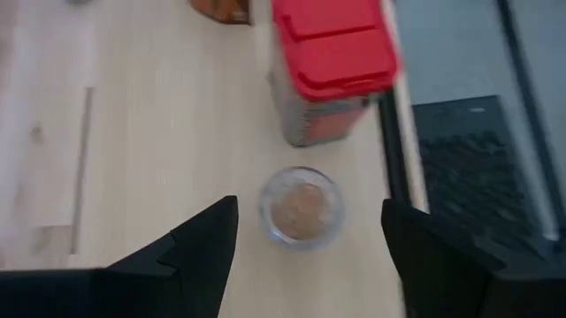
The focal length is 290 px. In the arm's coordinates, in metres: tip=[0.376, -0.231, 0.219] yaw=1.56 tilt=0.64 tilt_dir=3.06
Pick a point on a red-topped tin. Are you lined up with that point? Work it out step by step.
Red-topped tin: at (334, 40)
Spot straight below the gripper: (294, 222)
Offset right in the image ≈ 0.010 m
Offset up in the image ≈ 0.069 m
Image right, in the arm's axes = (cos(yaw), sin(yaw)) = (cos(1.56), sin(1.56)) = (0.011, 1.000)
Image up, in the arm's axes = (-sin(yaw), cos(yaw)) = (-1.000, 0.011)
Move = offset right × image right + offset up × image up = 0.010 × (0.011, 1.000) + 0.069 × (-1.000, 0.011) = (-0.069, 0.011) m
Goal = tip + move = (0.376, -0.231) + (-0.069, 0.011) = (0.307, -0.220) m
Length of the move = √((-0.069)² + 0.011²) = 0.070 m
Lined up (within 0.02 m)? 0.070 ≥ 0.02, so no
